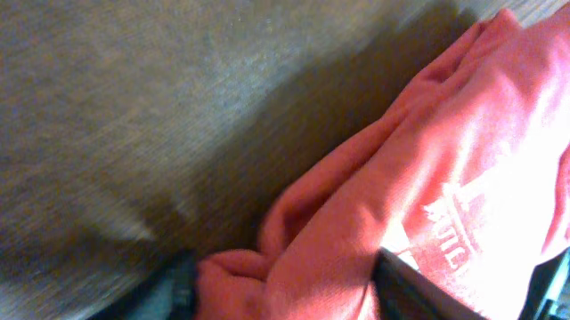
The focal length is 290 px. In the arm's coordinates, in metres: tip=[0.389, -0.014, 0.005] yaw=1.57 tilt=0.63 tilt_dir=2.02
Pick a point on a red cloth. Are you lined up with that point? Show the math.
Red cloth: at (440, 188)
Where the gripper would land if lowered straight down: (283, 262)
Offset right in the picture ≈ 0.048 m
Offset up in the picture ≈ 0.024 m
Picture right, in the arm's axes = (cos(yaw), sin(yaw)) = (cos(1.57), sin(1.57)) = (0.001, 1.000)
Picture up, in the arm's axes = (-sin(yaw), cos(yaw)) = (-1.000, 0.001)
Move = offset right × picture right + offset up × picture up = 0.048 × (0.001, 1.000) + 0.024 × (-1.000, 0.001) = (-0.024, 0.048) m
New position = tip + move = (0.389, -0.014) + (-0.024, 0.048) = (0.365, 0.034) m
Distance to move = √((-0.024)² + 0.048²) = 0.054 m
Lined up (within 0.02 m)? 0.054 ≥ 0.02, so no
